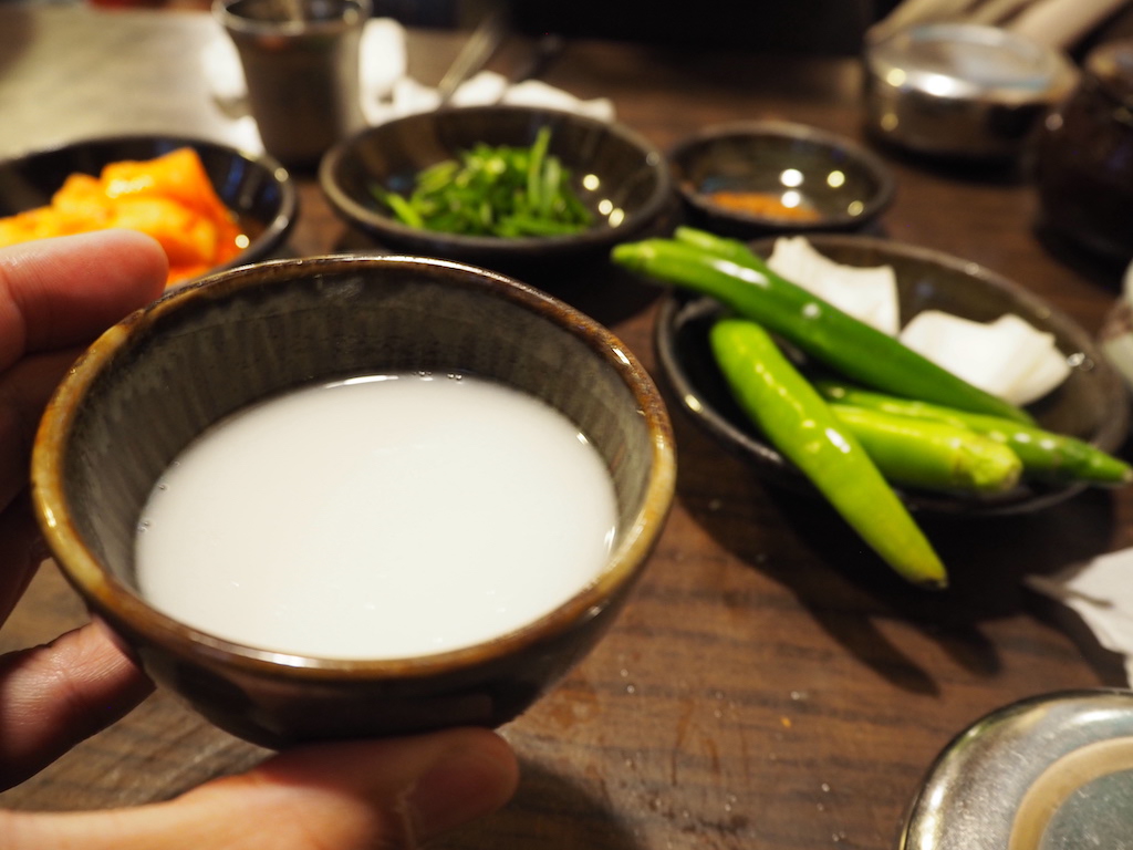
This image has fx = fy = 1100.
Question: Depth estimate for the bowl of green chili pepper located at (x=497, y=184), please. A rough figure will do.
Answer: Roughly 38 centimetres

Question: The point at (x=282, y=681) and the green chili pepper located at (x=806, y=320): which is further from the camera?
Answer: The green chili pepper located at (x=806, y=320)

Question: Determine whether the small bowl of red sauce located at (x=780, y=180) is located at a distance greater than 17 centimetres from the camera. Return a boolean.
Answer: True

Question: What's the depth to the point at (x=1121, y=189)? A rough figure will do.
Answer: Roughly 37 centimetres

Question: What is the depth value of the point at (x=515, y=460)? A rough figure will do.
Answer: Roughly 24 centimetres

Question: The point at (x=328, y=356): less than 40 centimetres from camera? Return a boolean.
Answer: True

